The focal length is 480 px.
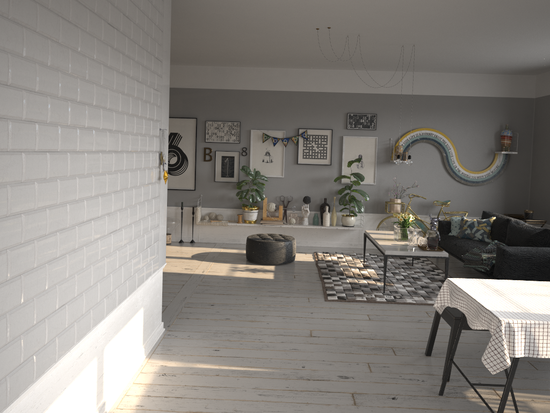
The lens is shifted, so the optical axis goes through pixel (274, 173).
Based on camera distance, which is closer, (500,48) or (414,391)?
(414,391)

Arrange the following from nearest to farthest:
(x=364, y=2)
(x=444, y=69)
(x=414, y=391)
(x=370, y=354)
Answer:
(x=414, y=391)
(x=370, y=354)
(x=364, y=2)
(x=444, y=69)

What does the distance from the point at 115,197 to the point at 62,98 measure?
849 millimetres

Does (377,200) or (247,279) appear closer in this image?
(247,279)

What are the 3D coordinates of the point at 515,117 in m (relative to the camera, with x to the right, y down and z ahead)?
(4.02, -0.94, 7.95)

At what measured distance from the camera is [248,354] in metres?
3.71

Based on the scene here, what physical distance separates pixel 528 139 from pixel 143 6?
700 centimetres

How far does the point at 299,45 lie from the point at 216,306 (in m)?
3.49

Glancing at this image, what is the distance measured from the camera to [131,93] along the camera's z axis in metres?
3.07

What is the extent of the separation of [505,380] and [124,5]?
3.64 m

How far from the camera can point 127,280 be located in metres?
3.14

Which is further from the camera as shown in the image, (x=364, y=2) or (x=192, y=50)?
(x=192, y=50)

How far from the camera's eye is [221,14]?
4962 mm

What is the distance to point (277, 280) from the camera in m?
5.87

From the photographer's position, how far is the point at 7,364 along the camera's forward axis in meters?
1.78

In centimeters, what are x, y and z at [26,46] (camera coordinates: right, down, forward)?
(-96, -49, 183)

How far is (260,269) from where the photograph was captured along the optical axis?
6396 millimetres

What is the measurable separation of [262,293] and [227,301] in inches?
19.2

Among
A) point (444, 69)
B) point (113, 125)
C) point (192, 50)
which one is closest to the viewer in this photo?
point (113, 125)

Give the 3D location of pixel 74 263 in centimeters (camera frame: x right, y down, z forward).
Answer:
(-98, 43, 232)

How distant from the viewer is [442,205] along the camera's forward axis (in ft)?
25.8

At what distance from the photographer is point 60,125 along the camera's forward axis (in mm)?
2151

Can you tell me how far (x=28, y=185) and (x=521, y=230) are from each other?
5856 millimetres
